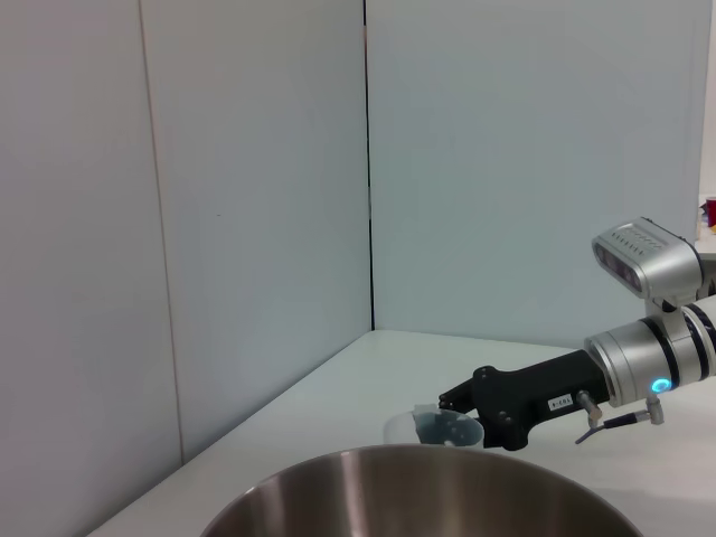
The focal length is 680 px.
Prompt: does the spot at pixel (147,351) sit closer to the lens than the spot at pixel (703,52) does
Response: Yep.

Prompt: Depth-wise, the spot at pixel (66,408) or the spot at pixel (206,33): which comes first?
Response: The spot at pixel (66,408).

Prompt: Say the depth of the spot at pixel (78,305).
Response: 0.500 meters.

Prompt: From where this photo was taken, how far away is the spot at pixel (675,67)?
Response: 0.757 meters.

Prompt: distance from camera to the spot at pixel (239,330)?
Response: 0.686 meters.

